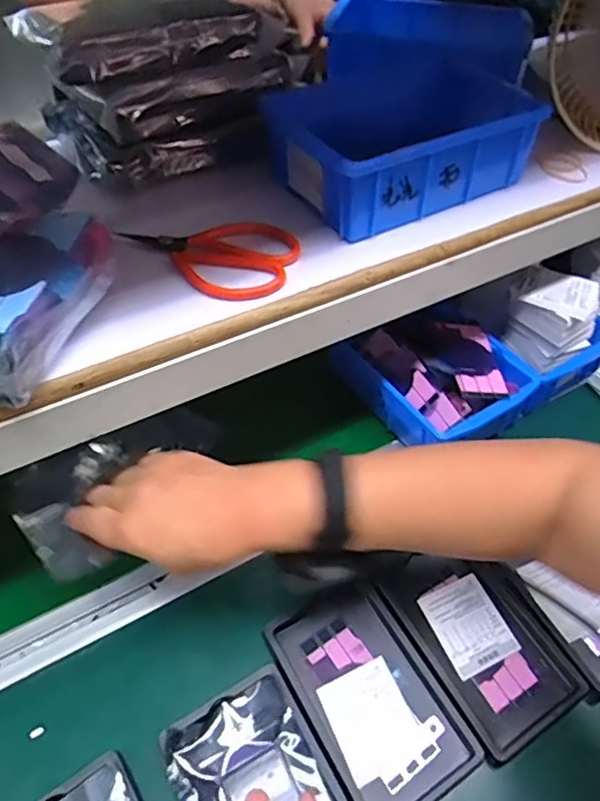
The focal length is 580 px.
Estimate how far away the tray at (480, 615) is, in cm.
46.5
